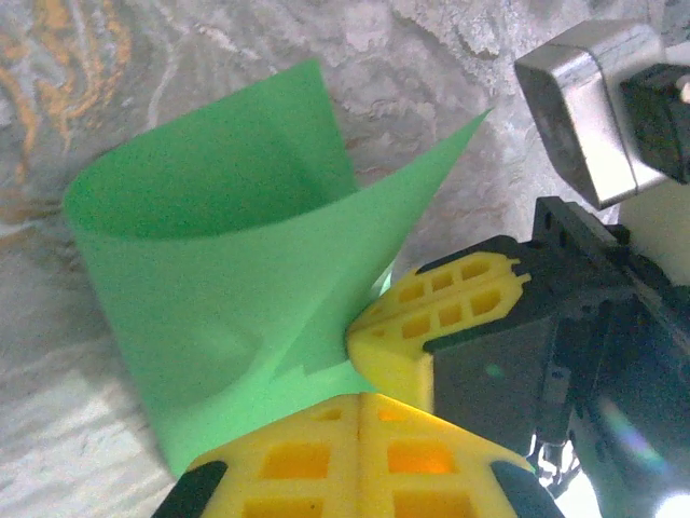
need distance the loose curl near (217, 248) to the spot at pixel (414, 475)
Use centimetres. No need to be exact. Leave out the unit.

7

Need the farther of the spot at pixel (515, 425) and the loose curl near (217, 248) from the camera.

spot at pixel (515, 425)

Tell me the distance from the viewpoint to the spot at pixel (59, 311). Use centimetres. No need to be exact. Leave out the unit.

9

How far is the spot at pixel (414, 475) from where the picture was taken, in centimetres? No need to be exact. Leave out the unit.

6

Is the gap between the camera and the spot at pixel (283, 17) smaller than 20 cm? (Y/N)

Y

Identify the one closer to the camera: the spot at pixel (22, 375) or the spot at pixel (432, 307).

spot at pixel (22, 375)

Give me the depth of the spot at pixel (47, 301). Use centimetres. No need to be exact. Leave out the unit.

9

How far would I have to move to get from the spot at pixel (283, 17) to the spot at pixel (515, 425) in a straight line, in centimetres? No need to be exact. Leave out the unit.

14

